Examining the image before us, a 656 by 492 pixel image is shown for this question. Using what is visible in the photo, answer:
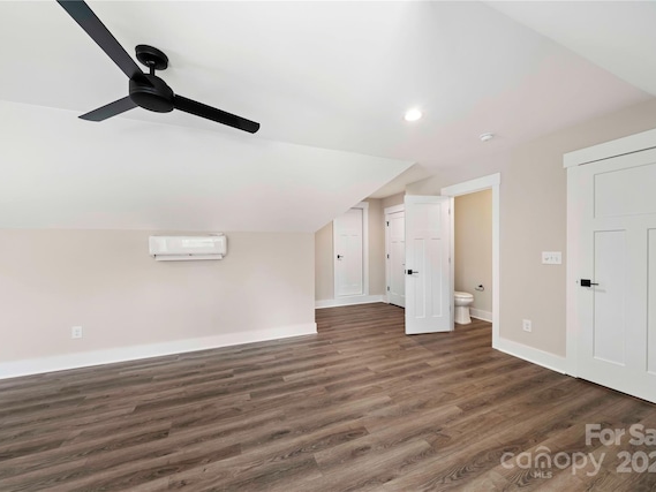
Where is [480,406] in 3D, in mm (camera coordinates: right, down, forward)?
(1182, 1239, 2007)

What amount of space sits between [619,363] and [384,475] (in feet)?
7.48

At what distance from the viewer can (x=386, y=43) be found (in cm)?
136

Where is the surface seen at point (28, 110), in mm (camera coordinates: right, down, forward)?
(-2168, -987, 1985)

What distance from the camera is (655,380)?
77.4 inches

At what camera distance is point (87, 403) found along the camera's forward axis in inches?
88.2

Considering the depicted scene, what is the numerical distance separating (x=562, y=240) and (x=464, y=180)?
4.42 ft

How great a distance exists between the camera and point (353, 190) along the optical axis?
341 cm

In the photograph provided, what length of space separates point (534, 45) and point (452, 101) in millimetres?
577

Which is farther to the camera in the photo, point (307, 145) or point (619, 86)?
point (307, 145)

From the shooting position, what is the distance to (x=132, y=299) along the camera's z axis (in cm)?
316

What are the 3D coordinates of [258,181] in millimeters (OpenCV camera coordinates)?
(-770, -727, 3000)

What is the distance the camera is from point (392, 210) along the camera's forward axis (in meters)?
5.45

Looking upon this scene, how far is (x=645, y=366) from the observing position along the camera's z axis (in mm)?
2014

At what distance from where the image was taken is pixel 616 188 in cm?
215

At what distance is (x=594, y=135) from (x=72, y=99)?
13.7 feet

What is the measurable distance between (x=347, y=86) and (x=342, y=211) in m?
2.07

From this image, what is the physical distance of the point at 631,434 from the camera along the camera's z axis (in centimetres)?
167

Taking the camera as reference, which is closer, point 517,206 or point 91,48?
point 91,48

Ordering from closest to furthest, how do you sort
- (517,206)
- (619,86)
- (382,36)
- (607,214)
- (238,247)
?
(382,36)
(619,86)
(607,214)
(517,206)
(238,247)

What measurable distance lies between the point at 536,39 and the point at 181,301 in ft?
12.9

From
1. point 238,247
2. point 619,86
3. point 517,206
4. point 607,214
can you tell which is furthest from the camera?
point 238,247

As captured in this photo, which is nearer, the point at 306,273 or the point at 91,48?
the point at 91,48
